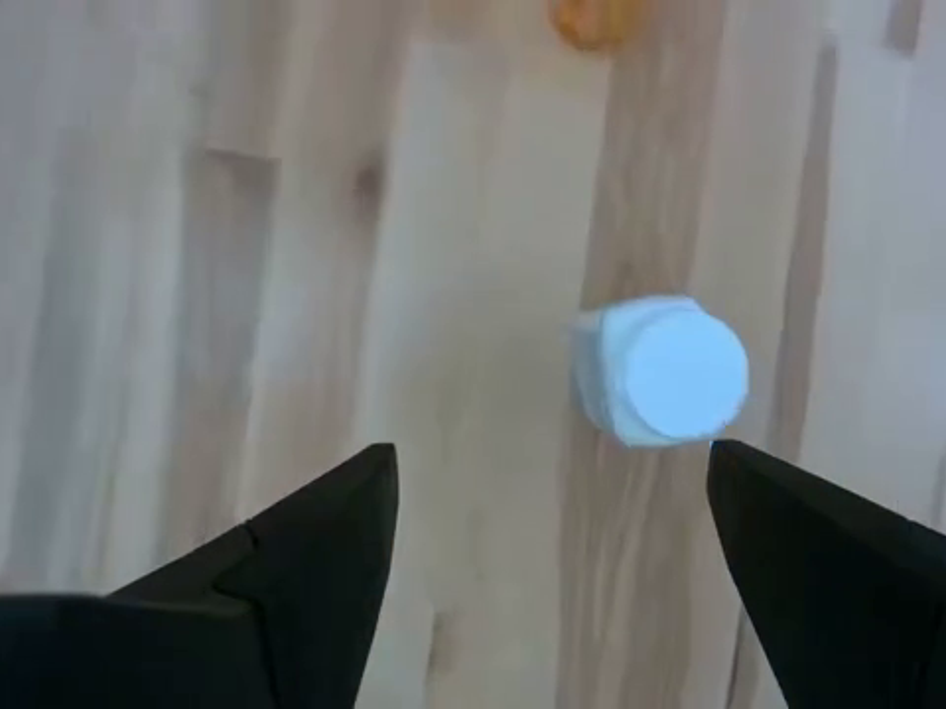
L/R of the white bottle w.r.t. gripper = right
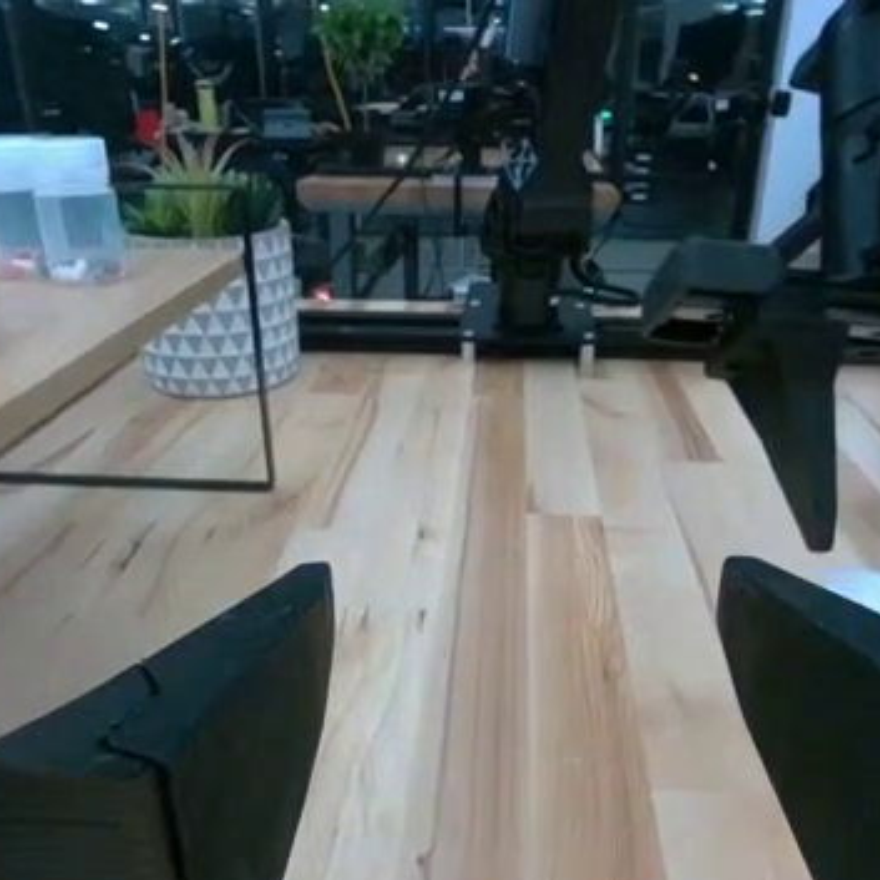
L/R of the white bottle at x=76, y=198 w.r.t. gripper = left
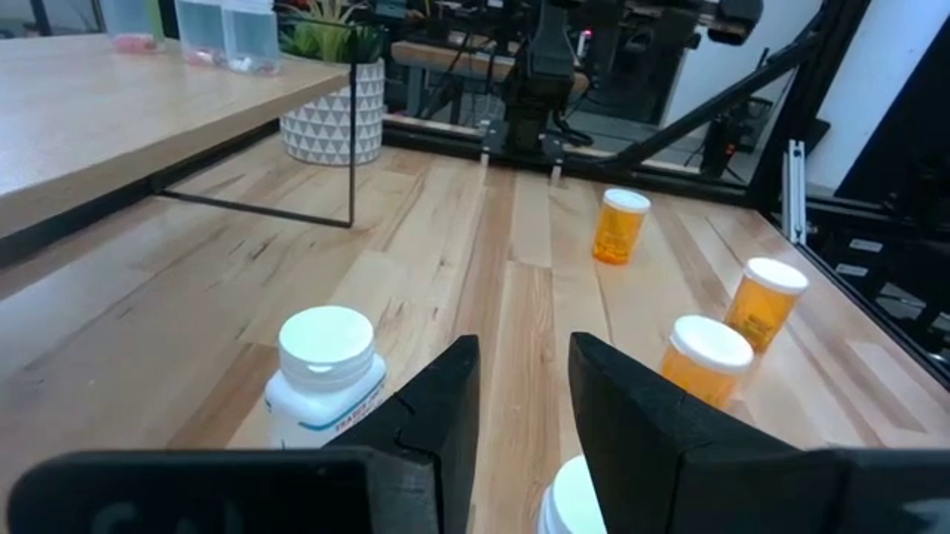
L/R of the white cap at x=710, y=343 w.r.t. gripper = right
